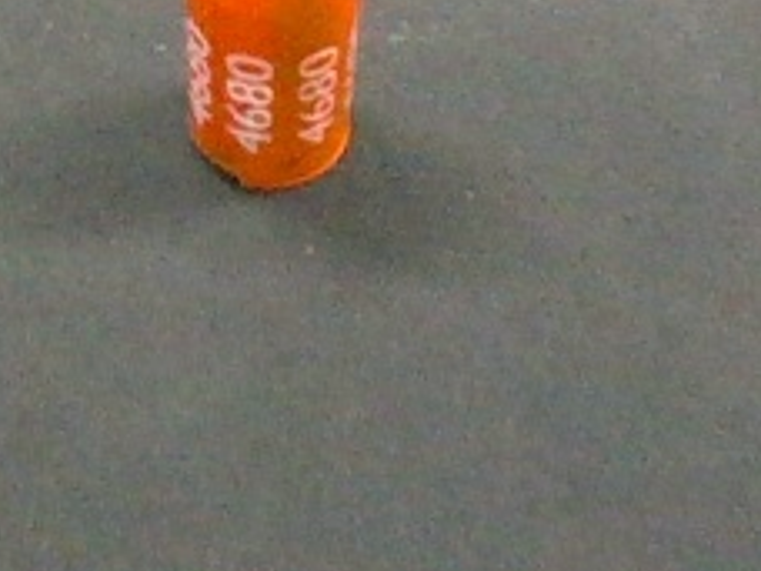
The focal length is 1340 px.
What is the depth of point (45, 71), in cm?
38.4
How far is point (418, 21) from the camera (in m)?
0.411
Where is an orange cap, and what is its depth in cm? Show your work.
Location: (272, 18)
Edges: (185, 21), (358, 21)
Apparent span = 358 - 185 = 173 px
Actual span: about 4.2 cm
Distance from the camera = focal length * actual span / apparent span = 1340 * 4.2 / 173 = 32.5 cm
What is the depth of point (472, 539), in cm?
29.4
